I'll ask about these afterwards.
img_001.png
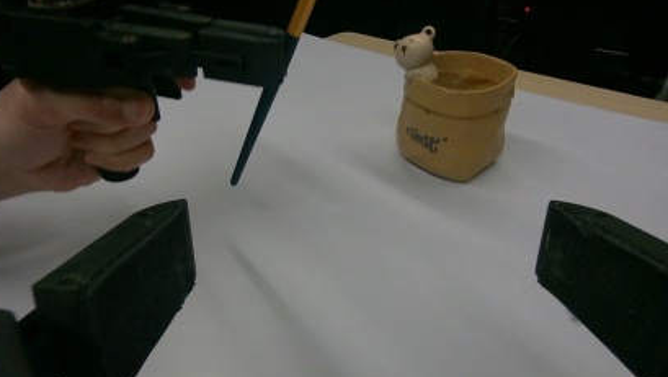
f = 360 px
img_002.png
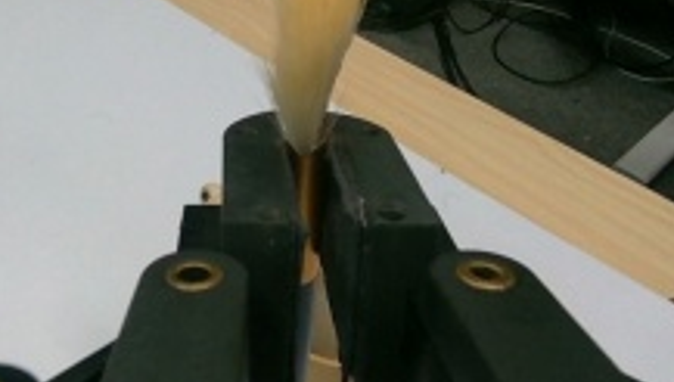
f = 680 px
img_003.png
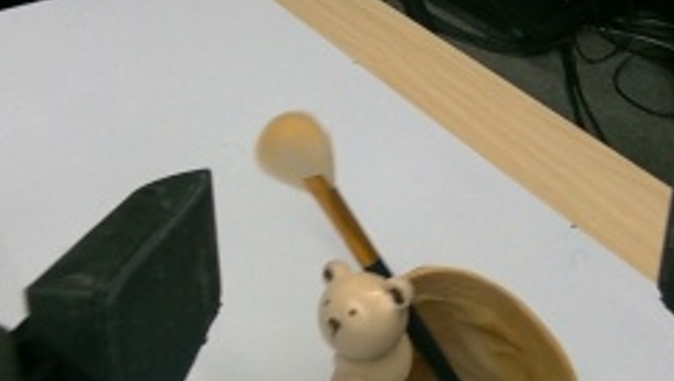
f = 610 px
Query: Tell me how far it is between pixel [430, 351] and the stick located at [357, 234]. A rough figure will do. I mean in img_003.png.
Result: Looks like 51 mm.
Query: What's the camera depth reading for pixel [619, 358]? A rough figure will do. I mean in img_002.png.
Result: Maybe 320 mm.
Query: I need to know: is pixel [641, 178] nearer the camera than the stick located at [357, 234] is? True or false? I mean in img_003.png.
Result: False.
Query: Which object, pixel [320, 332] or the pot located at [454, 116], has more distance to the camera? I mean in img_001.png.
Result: the pot located at [454, 116]
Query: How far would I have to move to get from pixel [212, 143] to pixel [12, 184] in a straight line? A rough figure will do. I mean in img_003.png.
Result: Just about 109 mm.
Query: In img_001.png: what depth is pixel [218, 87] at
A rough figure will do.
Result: The depth is 486 mm.
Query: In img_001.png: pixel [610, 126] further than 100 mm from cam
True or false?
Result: True.
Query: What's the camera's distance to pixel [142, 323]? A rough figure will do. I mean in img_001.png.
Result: Approximately 68 mm.
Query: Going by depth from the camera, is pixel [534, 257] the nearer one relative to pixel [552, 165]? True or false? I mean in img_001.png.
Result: True.
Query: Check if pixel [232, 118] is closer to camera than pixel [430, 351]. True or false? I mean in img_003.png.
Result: False.
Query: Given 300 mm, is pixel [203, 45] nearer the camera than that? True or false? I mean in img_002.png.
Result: False.
